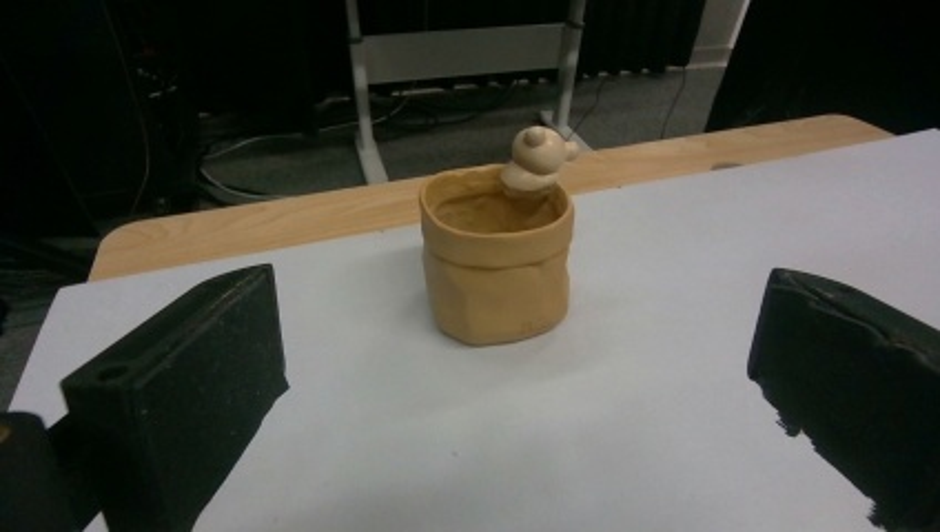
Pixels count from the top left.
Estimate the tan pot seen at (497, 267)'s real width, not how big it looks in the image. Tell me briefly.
Side to side, the width of the tan pot seen at (497, 267) is about 7.2 cm.

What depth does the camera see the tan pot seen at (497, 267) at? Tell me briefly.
Along the camera's viewing axis, the tan pot seen at (497, 267) is 22.9 cm out.

